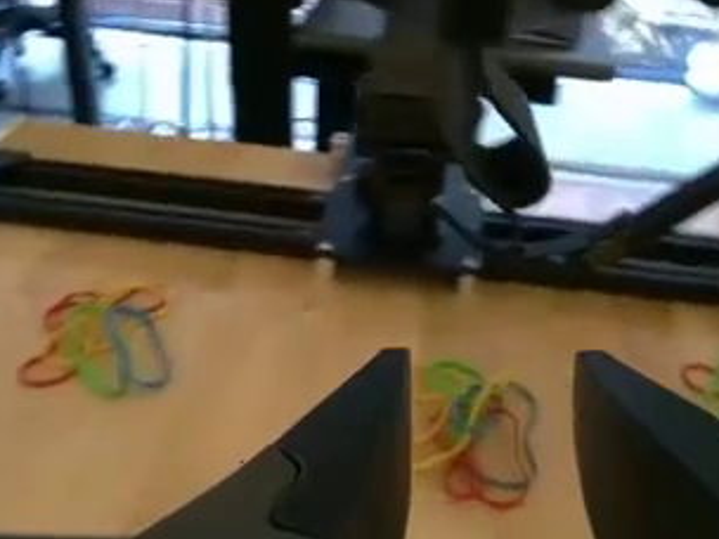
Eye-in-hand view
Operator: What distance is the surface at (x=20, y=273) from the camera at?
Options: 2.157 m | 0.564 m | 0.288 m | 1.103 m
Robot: 0.564 m
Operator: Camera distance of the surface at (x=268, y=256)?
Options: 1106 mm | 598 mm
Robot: 598 mm
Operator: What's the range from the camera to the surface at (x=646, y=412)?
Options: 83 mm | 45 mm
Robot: 83 mm
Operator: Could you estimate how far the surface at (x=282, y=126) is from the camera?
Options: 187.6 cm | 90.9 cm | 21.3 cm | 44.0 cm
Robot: 90.9 cm
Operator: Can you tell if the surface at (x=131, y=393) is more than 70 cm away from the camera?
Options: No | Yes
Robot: No
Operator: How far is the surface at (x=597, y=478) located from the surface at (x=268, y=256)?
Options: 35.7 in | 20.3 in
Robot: 20.3 in
